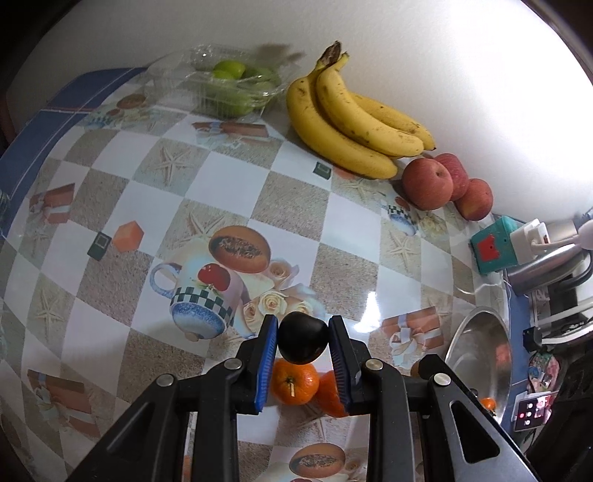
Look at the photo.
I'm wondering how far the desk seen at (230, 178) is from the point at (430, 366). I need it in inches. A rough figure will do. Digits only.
9

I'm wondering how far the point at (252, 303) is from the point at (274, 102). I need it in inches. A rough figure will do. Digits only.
10

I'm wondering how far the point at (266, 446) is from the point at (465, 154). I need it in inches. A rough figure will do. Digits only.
20

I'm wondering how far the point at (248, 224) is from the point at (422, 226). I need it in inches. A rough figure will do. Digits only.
9

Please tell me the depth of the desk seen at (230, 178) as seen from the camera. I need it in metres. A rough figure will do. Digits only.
0.20

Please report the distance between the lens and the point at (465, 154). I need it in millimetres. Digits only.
306

